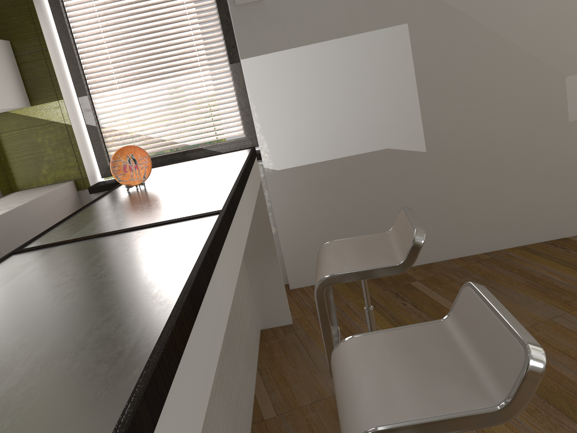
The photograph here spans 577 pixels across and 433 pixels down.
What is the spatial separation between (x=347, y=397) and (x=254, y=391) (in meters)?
1.46

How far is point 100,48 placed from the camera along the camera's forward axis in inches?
138

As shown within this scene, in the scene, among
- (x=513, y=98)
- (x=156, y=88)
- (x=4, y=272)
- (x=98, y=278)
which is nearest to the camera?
(x=98, y=278)

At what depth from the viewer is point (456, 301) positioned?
4.50 ft

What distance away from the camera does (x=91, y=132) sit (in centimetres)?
362

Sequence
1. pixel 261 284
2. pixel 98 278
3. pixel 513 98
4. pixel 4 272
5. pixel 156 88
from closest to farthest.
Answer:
pixel 98 278
pixel 4 272
pixel 261 284
pixel 513 98
pixel 156 88

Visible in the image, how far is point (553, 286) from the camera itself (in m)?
2.95

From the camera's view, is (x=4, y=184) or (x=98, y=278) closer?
(x=98, y=278)

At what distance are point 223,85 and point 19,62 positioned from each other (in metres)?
1.36

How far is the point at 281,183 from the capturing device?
3.46 metres

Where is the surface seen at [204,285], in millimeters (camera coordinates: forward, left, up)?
(1018, 171, -140)

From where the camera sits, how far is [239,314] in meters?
2.51

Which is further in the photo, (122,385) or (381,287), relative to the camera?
(381,287)

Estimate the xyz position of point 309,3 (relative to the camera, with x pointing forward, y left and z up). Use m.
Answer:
(3.16, -0.13, 1.35)

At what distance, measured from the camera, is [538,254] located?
11.2 ft

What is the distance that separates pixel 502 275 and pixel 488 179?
683 mm

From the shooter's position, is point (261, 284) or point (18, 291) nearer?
point (18, 291)

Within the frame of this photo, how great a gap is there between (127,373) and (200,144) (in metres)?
14.6

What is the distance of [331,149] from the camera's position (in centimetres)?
340

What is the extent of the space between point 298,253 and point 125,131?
1549mm

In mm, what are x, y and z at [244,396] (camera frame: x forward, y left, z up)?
(2245, 199, -809)

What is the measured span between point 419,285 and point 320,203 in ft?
2.83

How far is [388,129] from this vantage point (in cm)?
337
